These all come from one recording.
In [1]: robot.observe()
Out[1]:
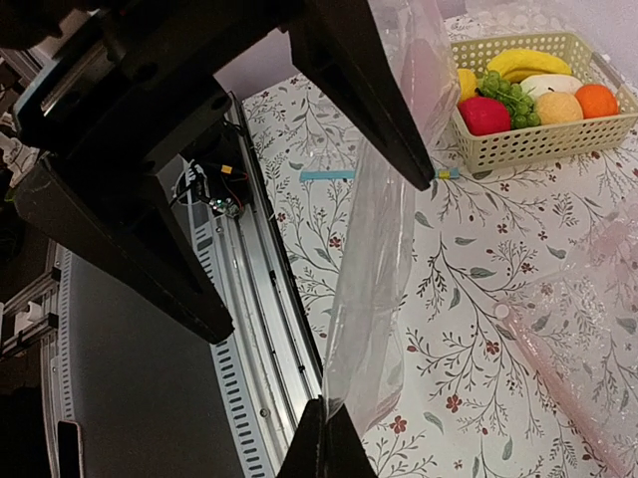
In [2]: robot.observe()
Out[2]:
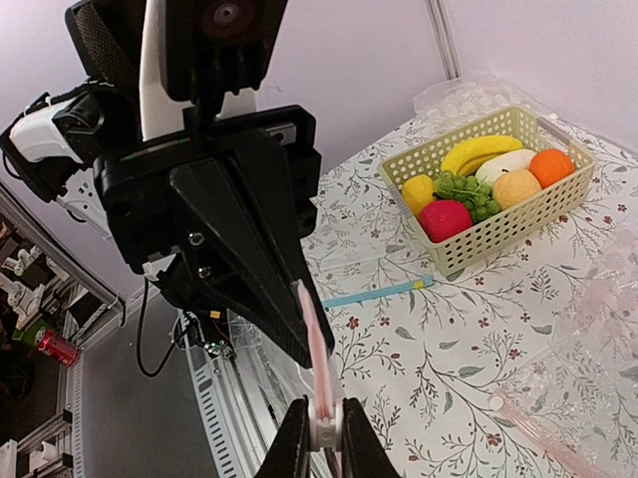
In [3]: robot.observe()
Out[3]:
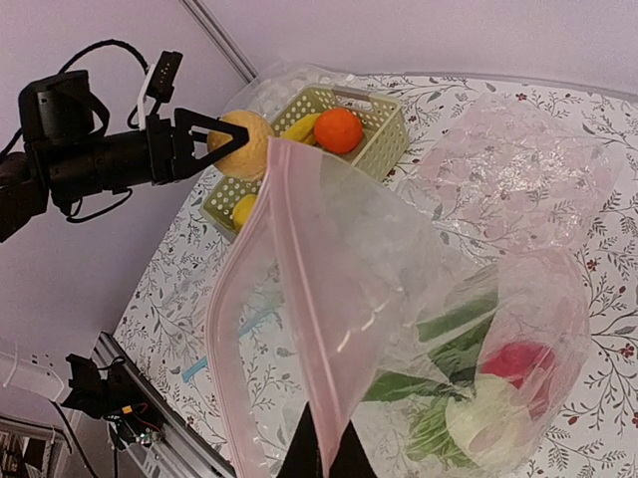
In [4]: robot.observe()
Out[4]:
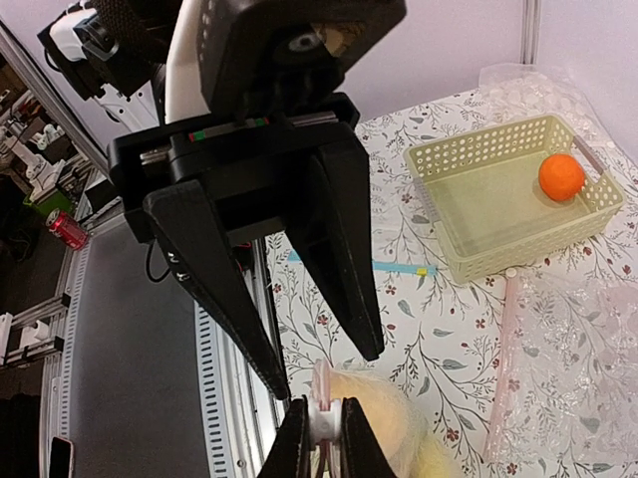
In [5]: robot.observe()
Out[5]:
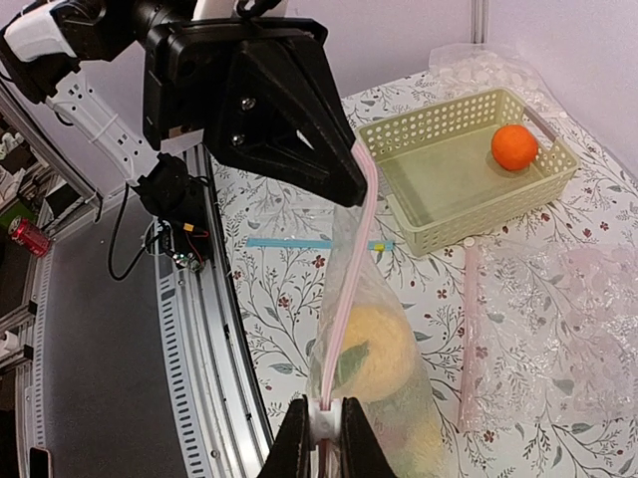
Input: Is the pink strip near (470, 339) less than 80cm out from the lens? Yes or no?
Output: Yes
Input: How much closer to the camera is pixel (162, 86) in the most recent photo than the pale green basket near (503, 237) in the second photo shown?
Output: 29.7cm
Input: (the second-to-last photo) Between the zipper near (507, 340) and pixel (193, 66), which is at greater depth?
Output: The zipper near (507, 340)
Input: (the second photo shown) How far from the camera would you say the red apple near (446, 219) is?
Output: 42.2cm
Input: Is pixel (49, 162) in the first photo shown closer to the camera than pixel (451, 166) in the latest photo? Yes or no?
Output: Yes
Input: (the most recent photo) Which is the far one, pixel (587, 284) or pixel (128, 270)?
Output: Pixel (128, 270)
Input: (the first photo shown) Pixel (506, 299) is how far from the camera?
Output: 33.8cm
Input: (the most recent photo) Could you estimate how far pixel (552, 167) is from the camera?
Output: 43.8cm
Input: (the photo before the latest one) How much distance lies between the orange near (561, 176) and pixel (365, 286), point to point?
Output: 46.5cm
